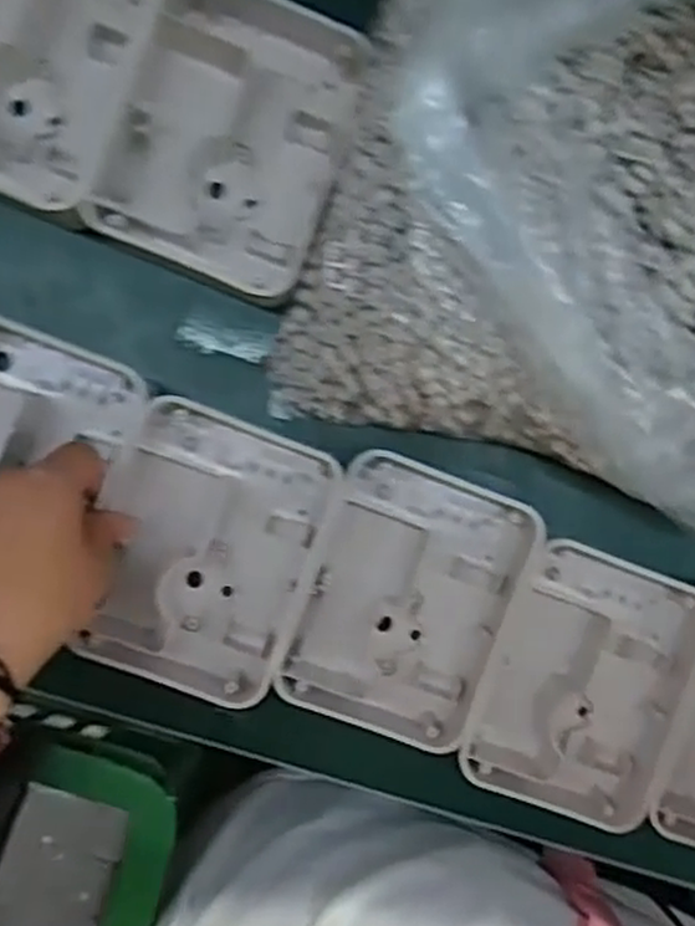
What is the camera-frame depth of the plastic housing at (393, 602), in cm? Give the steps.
Edge pixels: (456, 478), (359, 726)
True size across the line of sight ≈ 13.4 cm
Apparent size = sqrt((456 - 359)^2 + (726 - 478)^2) = 266 px
Focal length ≈ 890 px
Depth = focal length * true size / apparent size = 890 * 13.4 / 266 = 44.8 cm
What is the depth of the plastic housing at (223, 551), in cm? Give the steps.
Edge pixels: (246, 424), (152, 681)
True size across the line of sight ≈ 13.4 cm
Apparent size = sqrt((246 - 152)^2 + (681 - 424)^2) = 274 px
Depth = focal length * true size / apparent size = 890 * 13.4 / 274 = 43.5 cm
